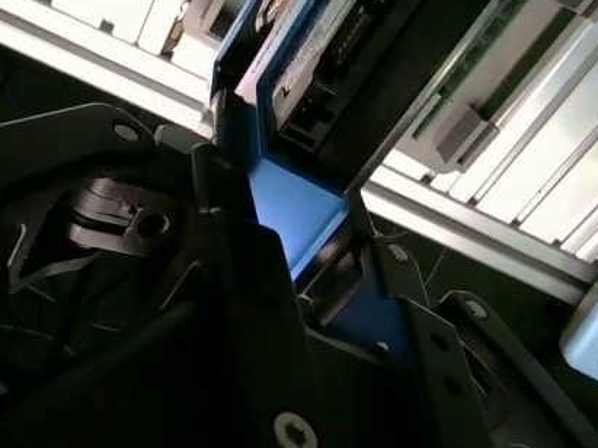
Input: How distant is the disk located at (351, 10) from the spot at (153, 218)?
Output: 0.059 m
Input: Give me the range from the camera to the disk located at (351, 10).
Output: 0.120 m
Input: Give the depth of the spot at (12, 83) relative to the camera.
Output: 1.166 m
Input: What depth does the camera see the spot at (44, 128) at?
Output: 0.093 m
